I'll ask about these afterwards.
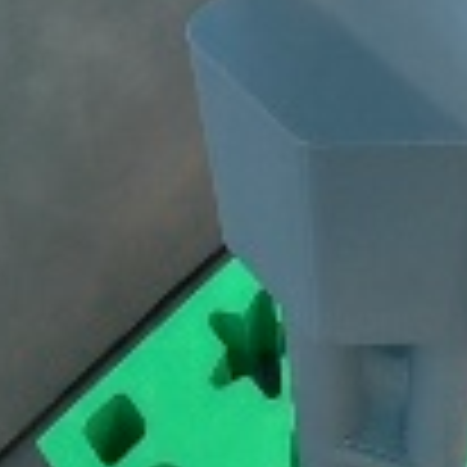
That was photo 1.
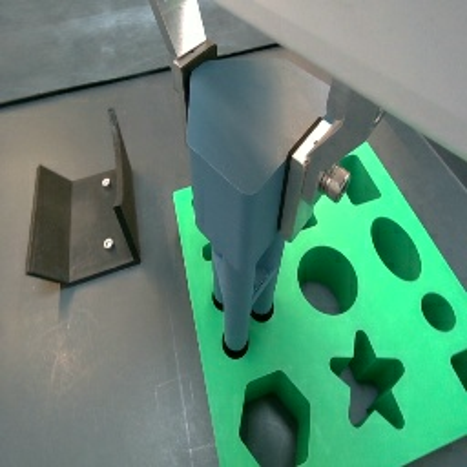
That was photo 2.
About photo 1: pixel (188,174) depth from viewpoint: 48.4 centimetres
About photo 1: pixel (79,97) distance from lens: 45.2 centimetres
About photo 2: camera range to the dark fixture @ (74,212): 35.3 centimetres
